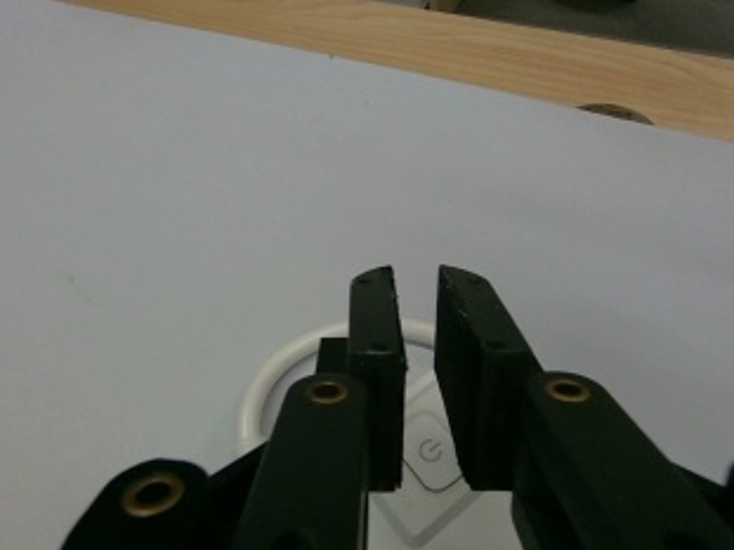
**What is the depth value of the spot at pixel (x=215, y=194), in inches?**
9.0 in

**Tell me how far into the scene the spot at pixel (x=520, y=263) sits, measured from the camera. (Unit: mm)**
191 mm

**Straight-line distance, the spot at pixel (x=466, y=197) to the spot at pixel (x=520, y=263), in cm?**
3.9 cm

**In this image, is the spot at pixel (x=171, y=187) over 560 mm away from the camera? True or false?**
false

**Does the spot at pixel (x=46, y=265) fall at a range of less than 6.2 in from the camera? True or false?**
false

